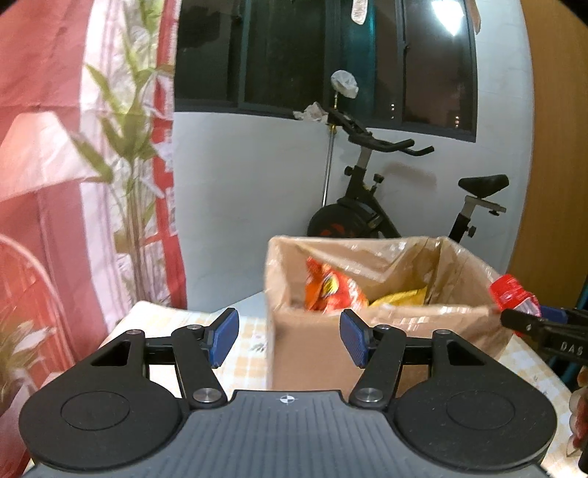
[request] How far is the point at (357,179) from where the picture was taken, in m? Answer in JSON.
[reply] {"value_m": 1.321}
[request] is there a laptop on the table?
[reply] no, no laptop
[request] I wonder if the point at (497,335) is further away from the camera than the point at (240,362). Answer in JSON.
[reply] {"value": false}
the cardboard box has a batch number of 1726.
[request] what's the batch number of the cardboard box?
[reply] 1726
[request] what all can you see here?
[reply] an open cardboard box with red and yellow packets in it, a checked tabletop, an exercise bike, a dark window, a red and white plant-print curtain, black gripper parts, and another gripper holding a red packet.
[request] In terms of depth, which comes first from the camera: the point at (325,374) or the checked counter near (250,353)? Answer in JSON.
[reply] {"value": "point at (325,374)"}
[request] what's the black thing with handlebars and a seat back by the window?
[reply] an exercise bike
